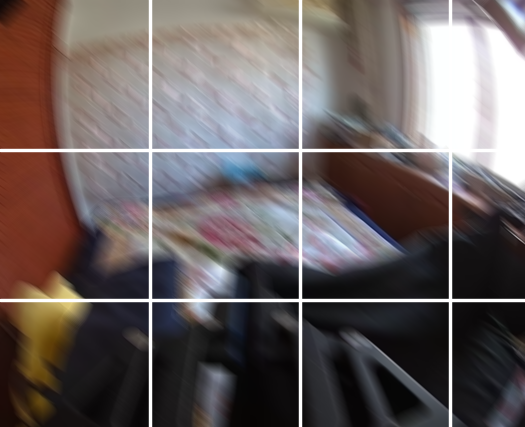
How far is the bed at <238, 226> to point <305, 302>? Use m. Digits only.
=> 0.87
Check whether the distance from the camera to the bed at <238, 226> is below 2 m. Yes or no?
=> Yes.
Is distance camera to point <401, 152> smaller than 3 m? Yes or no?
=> Yes.
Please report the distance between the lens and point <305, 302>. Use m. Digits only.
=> 0.17
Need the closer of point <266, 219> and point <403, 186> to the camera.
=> point <266, 219>
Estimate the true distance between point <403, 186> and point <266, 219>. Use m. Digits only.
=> 1.03
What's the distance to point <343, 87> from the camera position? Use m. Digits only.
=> 1.94
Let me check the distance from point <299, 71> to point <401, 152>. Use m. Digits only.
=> 1.14
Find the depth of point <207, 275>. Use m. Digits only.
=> 0.65
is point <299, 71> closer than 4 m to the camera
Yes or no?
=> Yes.
